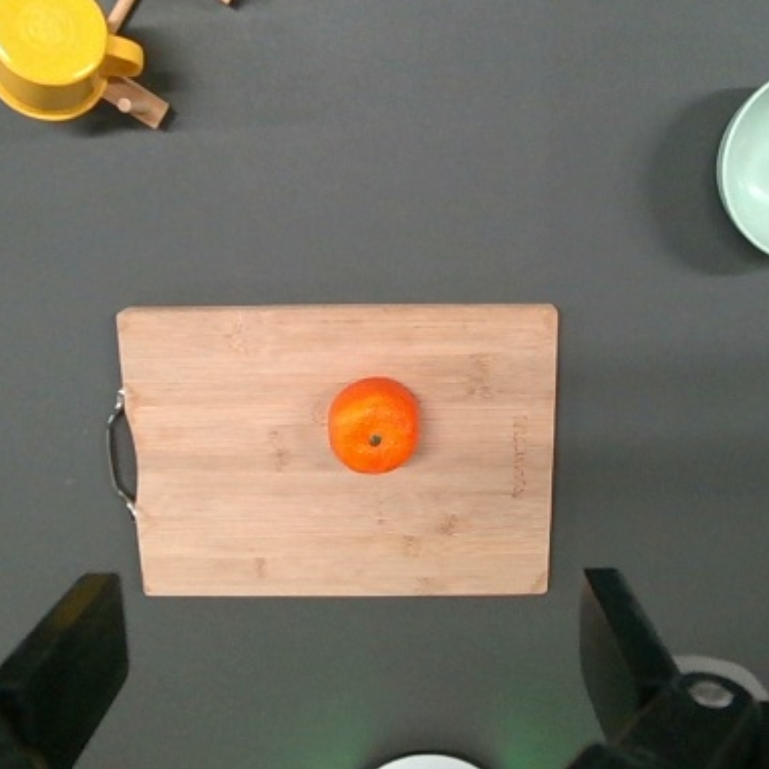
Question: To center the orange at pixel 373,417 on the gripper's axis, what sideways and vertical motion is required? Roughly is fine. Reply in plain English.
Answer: The sideways and vertical offset from the gripper's axis to the orange at pixel 373,417 is 1cm left and 3cm down.

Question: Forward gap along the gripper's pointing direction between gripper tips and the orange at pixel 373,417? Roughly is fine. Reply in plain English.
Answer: The axial distance from the jaws to the orange at pixel 373,417 is 38cm.

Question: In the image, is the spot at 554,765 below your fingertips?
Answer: Yes.

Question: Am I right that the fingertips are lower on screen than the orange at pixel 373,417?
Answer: Yes.

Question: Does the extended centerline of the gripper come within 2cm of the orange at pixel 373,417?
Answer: No.

